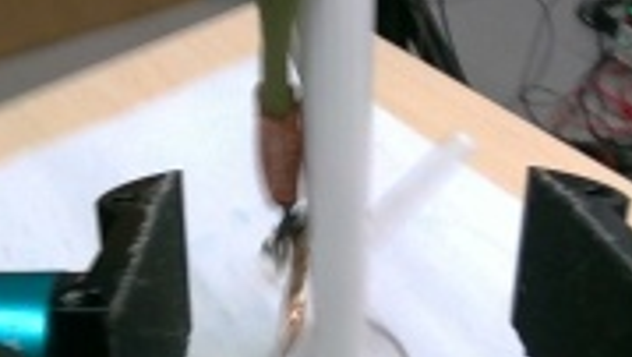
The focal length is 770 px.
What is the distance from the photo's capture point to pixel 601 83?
1700 mm

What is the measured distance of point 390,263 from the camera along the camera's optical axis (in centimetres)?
36.3

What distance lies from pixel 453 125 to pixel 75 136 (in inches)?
8.76

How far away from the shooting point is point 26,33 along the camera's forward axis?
1823 millimetres

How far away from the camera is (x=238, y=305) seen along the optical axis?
346 mm

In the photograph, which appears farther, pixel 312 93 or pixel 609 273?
pixel 312 93

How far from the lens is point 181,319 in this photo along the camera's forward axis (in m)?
0.11

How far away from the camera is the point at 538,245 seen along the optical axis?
118 mm

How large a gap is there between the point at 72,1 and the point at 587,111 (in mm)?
1183

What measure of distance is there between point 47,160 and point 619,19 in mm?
1679

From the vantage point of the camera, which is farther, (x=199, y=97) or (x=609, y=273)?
(x=199, y=97)

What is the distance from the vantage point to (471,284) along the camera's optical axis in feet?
1.15

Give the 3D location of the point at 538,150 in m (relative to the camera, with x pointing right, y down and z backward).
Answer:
(0.124, -0.015, -0.438)

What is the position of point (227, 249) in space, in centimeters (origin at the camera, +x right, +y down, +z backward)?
(-4.4, 3.5, -37.6)

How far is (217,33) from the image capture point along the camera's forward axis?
558 mm

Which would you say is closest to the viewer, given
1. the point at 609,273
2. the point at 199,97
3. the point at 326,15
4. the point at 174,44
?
the point at 609,273

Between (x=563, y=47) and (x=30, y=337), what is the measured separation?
1.87 metres

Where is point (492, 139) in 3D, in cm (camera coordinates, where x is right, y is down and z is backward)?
(10.0, -2.1, -44.5)

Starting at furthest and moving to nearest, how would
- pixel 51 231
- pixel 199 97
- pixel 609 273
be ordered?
pixel 199 97 → pixel 51 231 → pixel 609 273

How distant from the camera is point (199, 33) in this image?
56.4cm

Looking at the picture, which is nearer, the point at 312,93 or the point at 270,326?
the point at 312,93

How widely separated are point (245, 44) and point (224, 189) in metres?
0.16

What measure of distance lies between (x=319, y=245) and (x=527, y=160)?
216 mm
